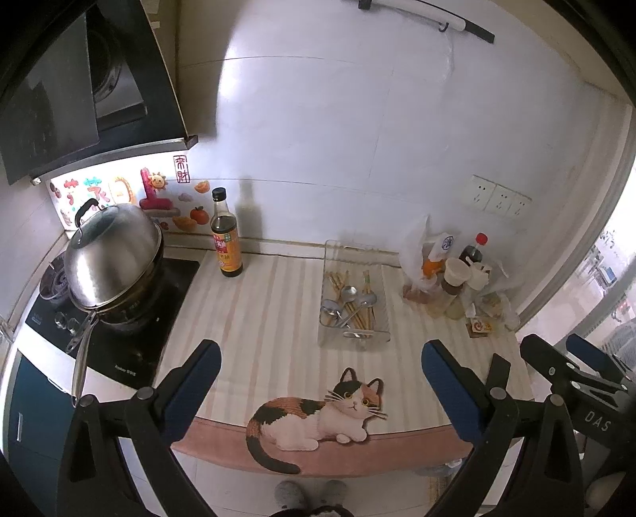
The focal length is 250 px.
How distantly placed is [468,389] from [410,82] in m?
0.527

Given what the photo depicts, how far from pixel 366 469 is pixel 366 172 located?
630mm

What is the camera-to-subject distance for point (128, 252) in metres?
0.398

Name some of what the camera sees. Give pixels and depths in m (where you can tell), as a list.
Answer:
- tabletop (274, 318): 0.560 m
- clear tray (354, 338)

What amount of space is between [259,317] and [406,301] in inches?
15.18

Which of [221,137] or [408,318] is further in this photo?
[408,318]

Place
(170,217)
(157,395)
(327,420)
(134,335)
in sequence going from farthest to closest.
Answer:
(170,217)
(134,335)
(327,420)
(157,395)

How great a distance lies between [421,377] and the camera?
0.487 m

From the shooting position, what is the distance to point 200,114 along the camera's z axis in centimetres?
41.4

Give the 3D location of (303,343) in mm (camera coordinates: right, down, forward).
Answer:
(-37, 162, 526)

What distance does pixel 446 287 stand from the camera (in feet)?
1.766

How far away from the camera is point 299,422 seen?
402mm

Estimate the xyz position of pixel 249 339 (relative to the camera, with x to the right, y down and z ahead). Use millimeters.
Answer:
(-156, 155, 515)

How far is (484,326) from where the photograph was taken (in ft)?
1.927

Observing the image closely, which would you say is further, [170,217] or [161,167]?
[170,217]

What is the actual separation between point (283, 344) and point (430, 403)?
1.171 feet

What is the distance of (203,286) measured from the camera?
1.951 ft

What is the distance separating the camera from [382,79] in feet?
1.191
